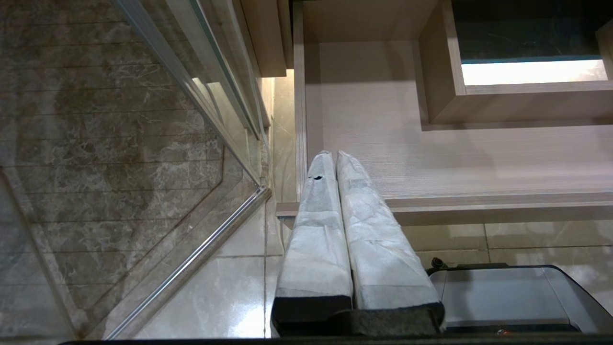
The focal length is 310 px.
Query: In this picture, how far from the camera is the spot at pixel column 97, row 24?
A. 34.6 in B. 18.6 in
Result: A.
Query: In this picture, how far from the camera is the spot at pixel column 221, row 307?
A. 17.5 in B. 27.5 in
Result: B.
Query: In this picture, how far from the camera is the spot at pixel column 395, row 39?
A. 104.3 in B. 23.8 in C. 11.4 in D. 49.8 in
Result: B.
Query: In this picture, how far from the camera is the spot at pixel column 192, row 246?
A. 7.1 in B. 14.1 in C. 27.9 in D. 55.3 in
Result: C.
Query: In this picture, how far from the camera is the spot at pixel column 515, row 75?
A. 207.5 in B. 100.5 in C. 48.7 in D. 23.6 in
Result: D.
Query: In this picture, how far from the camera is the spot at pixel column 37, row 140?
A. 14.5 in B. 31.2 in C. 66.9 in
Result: B.
